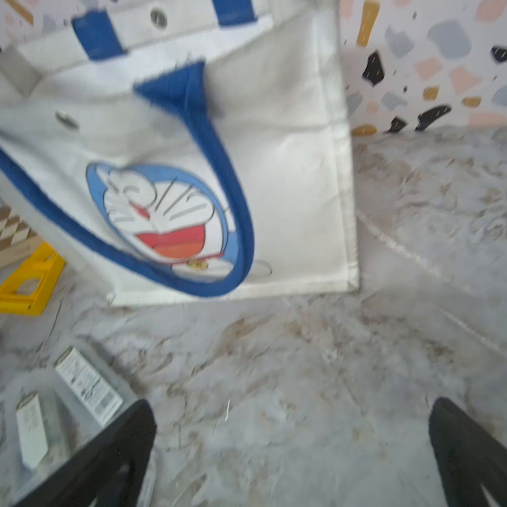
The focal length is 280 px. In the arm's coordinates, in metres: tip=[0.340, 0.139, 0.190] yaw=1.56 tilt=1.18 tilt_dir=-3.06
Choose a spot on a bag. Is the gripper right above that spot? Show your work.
Bag: pixel (156, 131)
Spot straight below the gripper: (340, 471)
Error right in the picture ≈ -0.081 m
Error up in the picture ≈ 0.141 m
Picture right, in the arm's axes = (cos(yaw), sin(yaw)) = (cos(1.56), sin(1.56)) = (0.011, 1.000)
Picture up, in the arm's axes = (-sin(yaw), cos(yaw)) = (-1.000, 0.011)
Move = error right · picture right + error up · picture up = -0.081 · (0.011, 1.000) + 0.141 · (-1.000, 0.011) = (-0.142, -0.079) m
New position = tip + move = (0.340, 0.139) + (-0.142, -0.079) = (0.198, 0.060) m
Distance to move = √((-0.142)² + (-0.079)²) = 0.162 m
Lined up (within 0.02 m)? 0.162 ≥ 0.02, so no
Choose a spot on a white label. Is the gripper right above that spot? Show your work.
White label: pixel (100, 398)
Spot straight below the gripper: (340, 471)
Error right in the picture ≈ -0.233 m
Error up in the picture ≈ 0.054 m
Picture right, in the arm's axes = (cos(yaw), sin(yaw)) = (cos(1.56), sin(1.56)) = (0.011, 1.000)
Picture up, in the arm's axes = (-sin(yaw), cos(yaw)) = (-1.000, 0.011)
Move = error right · picture right + error up · picture up = -0.233 · (0.011, 1.000) + 0.054 · (-1.000, 0.011) = (-0.057, -0.232) m
New position = tip + move = (0.340, 0.139) + (-0.057, -0.232) = (0.283, -0.093) m
Distance to move = √((-0.057)² + (-0.232)²) = 0.239 m
Lined up (within 0.02 m)? 0.239 ≥ 0.02, so no
